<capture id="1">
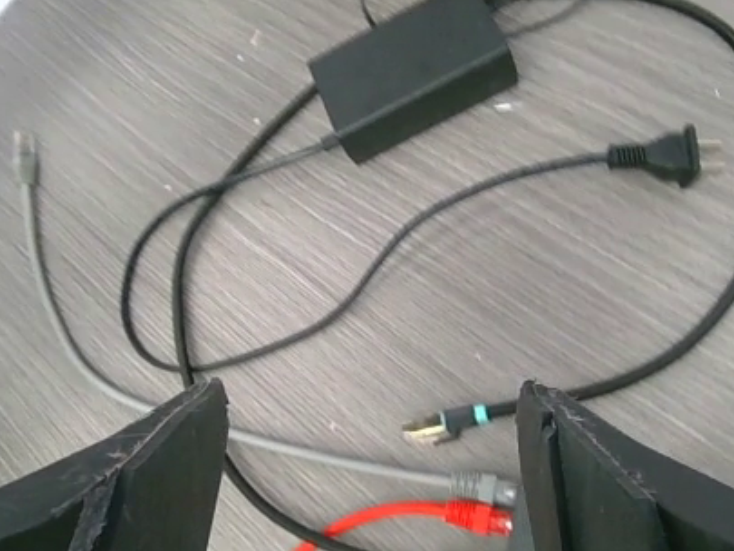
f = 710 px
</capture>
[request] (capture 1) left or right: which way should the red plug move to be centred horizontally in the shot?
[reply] Left.
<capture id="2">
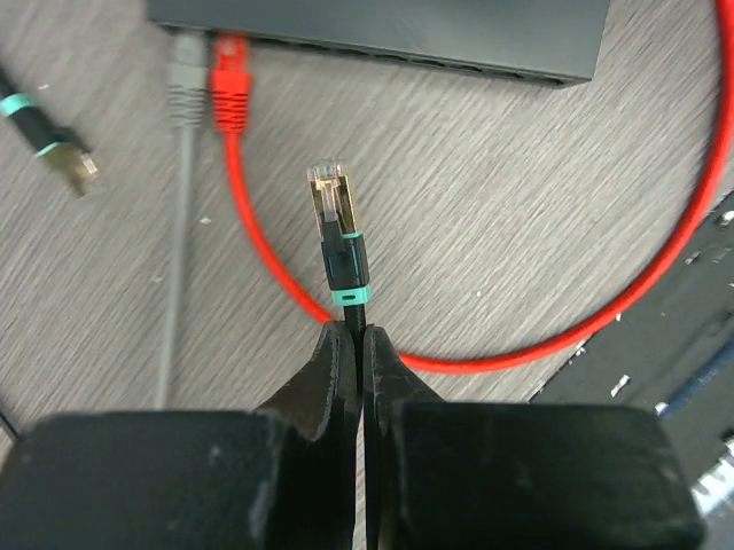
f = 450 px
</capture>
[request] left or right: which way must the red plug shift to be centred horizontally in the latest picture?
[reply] Right.
